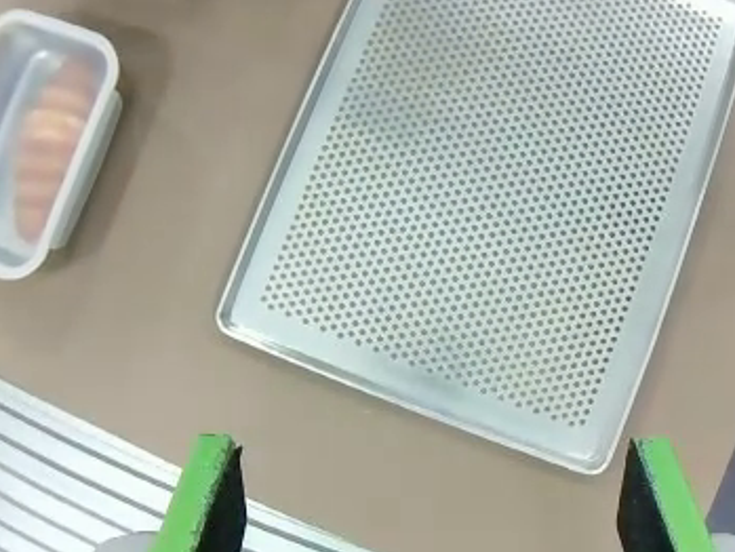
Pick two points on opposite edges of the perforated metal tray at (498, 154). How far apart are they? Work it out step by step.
Real size ≈ 31.1 cm
Edge pixels: (309, 92), (690, 239)
Size in the image = √((690 - 309)² + (239 - 92)²) = 408 px
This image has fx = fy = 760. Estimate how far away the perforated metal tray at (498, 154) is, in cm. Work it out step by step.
Depth = focal length × real size / size in the image = 760 × 31.1 / 408 = 57.9 cm
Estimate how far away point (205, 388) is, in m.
0.545
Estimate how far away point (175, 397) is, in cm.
54.4
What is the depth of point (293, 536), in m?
0.669
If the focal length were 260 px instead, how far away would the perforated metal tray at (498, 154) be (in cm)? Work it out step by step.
Depth = focal length × real size / size in the image = 260 × 31.1 / 408 = 19.8 cm
